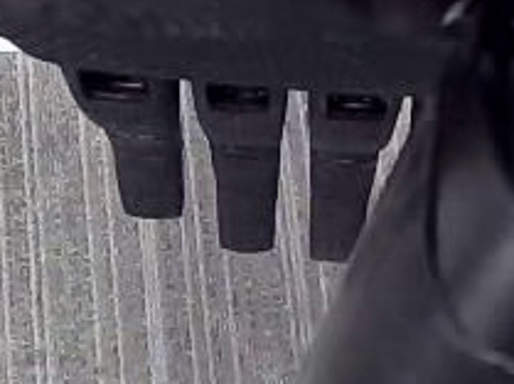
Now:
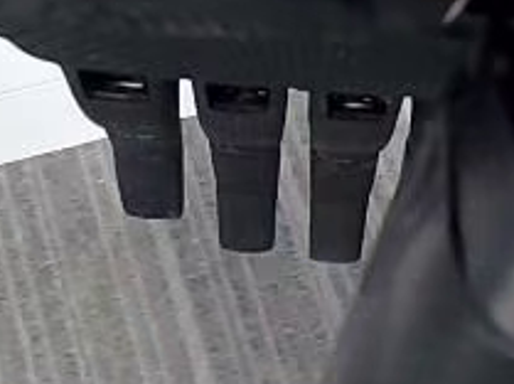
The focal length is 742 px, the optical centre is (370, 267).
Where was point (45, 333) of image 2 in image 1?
[3, 232]
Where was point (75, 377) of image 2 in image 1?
[24, 282]
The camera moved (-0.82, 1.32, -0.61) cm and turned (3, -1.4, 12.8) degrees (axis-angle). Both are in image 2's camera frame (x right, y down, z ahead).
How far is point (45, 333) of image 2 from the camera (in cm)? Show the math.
Same point in image 1: (3, 232)
Lens distortion: small
Without the rotation = (3, 232) rotated by (-3, 1.4, -12.8) degrees = (30, 350)
Parallax in y = 350 - 333 = 17 px
Pixels from centre = 350 - 267 = 83 px
Depth = (focal length × move down - pixels from centre × move ahead) / parallax = (742 × 1.32 - 83 × (-0.61)) / 17 = (979.44 - (-50.63)) / 17 = 1030.07 / 17 = 60.6 cm
